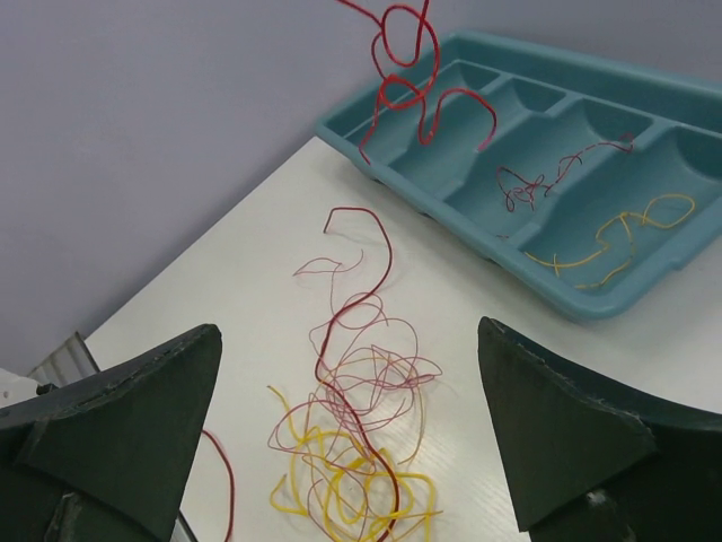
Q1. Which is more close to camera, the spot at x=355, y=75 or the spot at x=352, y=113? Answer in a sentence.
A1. Measured from the camera, the closer of the spot at x=355, y=75 and the spot at x=352, y=113 is the spot at x=352, y=113.

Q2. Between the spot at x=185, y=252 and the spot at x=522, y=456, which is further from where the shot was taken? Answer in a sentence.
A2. For the spot at x=522, y=456 versus the spot at x=185, y=252, the deeper object is the spot at x=185, y=252.

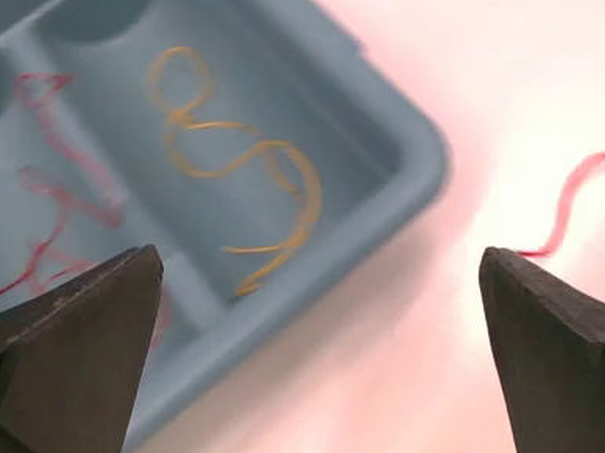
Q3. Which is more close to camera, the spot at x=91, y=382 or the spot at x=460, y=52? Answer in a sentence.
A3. Measured from the camera, the closer of the spot at x=91, y=382 and the spot at x=460, y=52 is the spot at x=91, y=382.

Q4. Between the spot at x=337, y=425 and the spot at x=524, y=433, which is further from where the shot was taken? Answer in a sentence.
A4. For the spot at x=524, y=433 versus the spot at x=337, y=425, the deeper object is the spot at x=337, y=425.

